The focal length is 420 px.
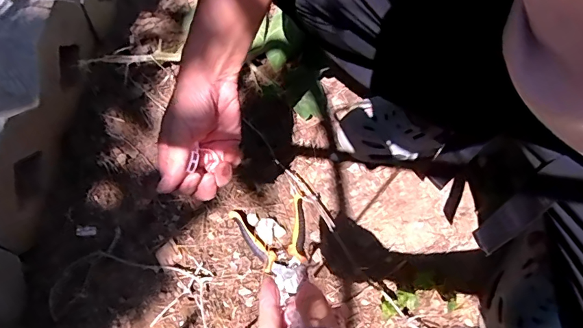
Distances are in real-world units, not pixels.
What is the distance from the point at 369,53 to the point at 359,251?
0.944ft

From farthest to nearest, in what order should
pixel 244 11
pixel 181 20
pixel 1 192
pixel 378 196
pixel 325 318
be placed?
pixel 181 20, pixel 378 196, pixel 1 192, pixel 244 11, pixel 325 318

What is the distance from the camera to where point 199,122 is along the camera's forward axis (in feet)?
1.30

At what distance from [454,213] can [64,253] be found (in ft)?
1.96

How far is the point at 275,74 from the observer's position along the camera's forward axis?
30.25 inches

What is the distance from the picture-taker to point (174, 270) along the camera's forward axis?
24.03 inches

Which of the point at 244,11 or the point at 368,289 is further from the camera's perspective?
the point at 368,289

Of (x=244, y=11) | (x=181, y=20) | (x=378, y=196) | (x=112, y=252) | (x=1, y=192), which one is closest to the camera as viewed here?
(x=244, y=11)

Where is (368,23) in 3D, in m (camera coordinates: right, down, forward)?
(0.077, -0.140, 0.448)

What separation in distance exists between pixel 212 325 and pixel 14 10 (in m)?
0.52

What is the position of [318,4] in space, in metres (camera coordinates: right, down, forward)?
(0.026, -0.159, 0.446)

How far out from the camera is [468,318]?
0.58 m

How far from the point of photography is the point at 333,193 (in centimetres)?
68.3

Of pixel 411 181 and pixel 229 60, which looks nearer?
pixel 229 60

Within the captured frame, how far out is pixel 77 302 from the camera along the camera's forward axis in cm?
57.8

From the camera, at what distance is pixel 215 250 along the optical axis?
2.063ft

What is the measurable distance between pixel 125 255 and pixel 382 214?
40.0 centimetres

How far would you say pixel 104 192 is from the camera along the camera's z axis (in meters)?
0.66

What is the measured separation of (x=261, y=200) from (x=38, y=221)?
13.15 inches

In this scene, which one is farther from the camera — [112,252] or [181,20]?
[181,20]

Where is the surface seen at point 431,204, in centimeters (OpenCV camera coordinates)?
(21.7, 6.5, 66.8)

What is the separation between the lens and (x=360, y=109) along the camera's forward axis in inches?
27.20

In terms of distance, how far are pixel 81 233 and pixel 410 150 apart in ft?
1.74
